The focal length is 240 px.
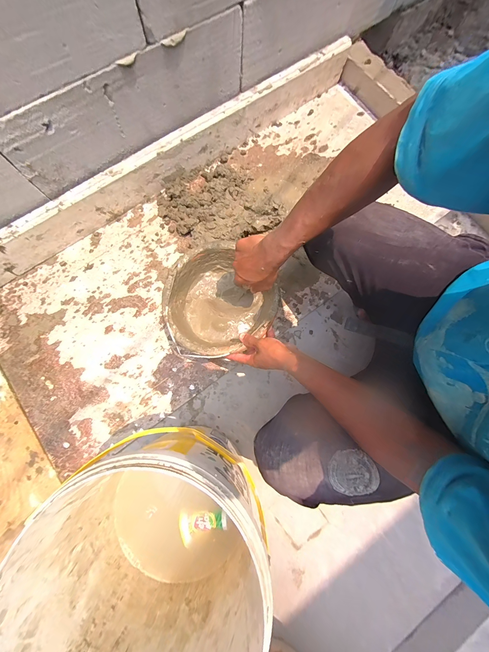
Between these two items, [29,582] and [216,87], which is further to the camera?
[216,87]

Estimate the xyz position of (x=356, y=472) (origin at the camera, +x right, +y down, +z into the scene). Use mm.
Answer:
(163, 212, 356)

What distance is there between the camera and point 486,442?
22.6 cm

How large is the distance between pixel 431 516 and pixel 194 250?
568 mm

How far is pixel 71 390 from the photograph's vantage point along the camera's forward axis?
2.118 feet

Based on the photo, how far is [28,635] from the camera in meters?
0.30

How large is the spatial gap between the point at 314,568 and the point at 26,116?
114.3 cm

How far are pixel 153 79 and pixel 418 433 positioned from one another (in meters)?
0.84

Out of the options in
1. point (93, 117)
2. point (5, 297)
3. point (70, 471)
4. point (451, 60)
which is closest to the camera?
point (93, 117)

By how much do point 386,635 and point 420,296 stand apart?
0.76 metres

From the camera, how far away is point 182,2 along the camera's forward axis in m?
0.47

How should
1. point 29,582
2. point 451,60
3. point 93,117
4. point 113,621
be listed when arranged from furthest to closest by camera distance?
1. point 451,60
2. point 93,117
3. point 113,621
4. point 29,582

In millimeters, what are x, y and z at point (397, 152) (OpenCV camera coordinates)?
(154, -174, 247)

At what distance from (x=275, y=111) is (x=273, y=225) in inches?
14.92

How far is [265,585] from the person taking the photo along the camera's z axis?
27.4cm

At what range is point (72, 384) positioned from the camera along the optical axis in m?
0.65

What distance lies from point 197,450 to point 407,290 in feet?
1.53

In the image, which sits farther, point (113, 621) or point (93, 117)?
point (93, 117)

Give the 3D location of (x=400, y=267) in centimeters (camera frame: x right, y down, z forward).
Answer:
(27.1, -10.2, 42.7)

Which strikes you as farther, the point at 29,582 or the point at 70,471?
the point at 70,471

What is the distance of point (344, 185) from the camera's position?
30.4 centimetres

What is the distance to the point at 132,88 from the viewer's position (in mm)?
532

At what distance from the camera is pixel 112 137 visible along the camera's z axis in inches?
23.26
